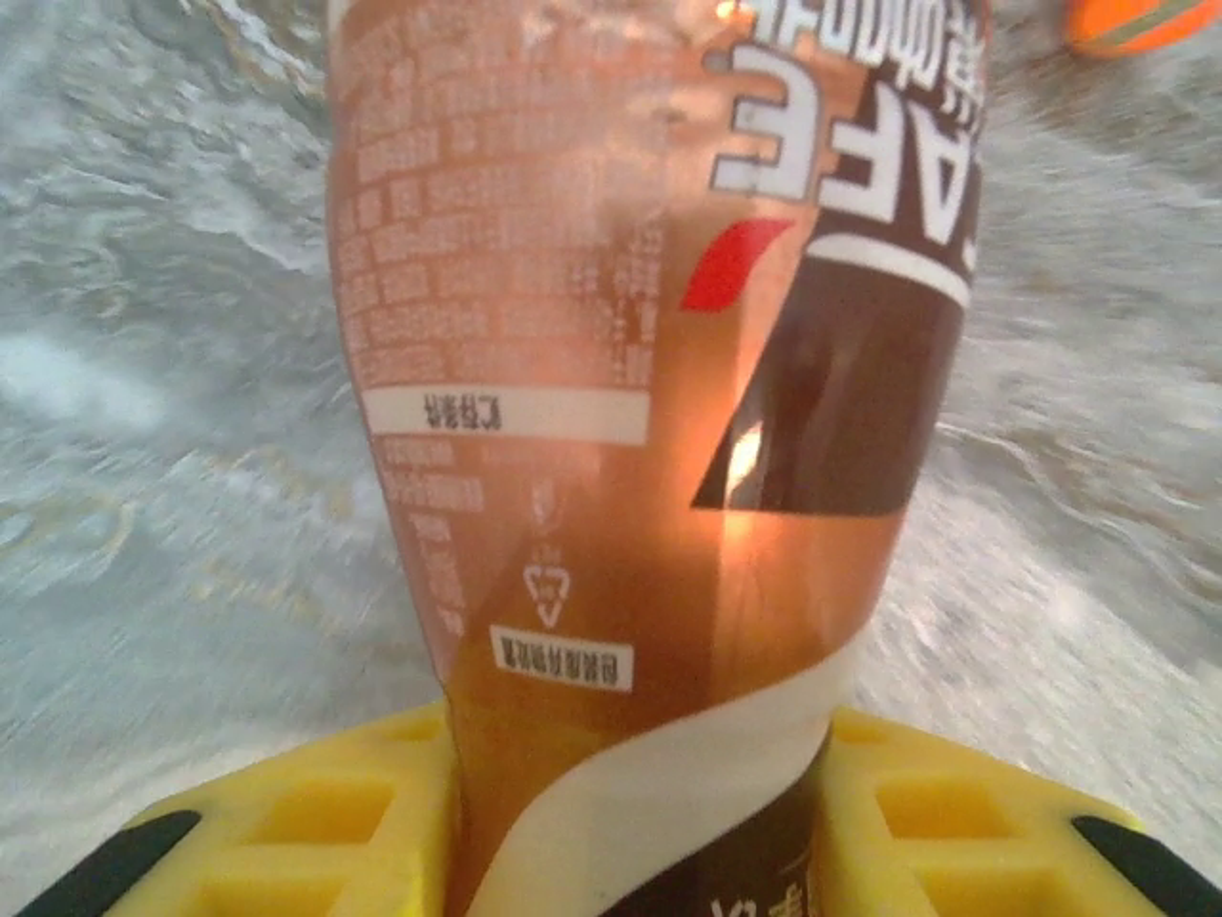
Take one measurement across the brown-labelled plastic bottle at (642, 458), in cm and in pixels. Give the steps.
Physical span ≈ 4.8 cm
Edges: (375, 458), (921, 458)
Span in pixels = 921 - 375 = 546 px
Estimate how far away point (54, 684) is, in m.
0.12
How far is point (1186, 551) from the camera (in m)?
0.17
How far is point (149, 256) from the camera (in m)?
0.13
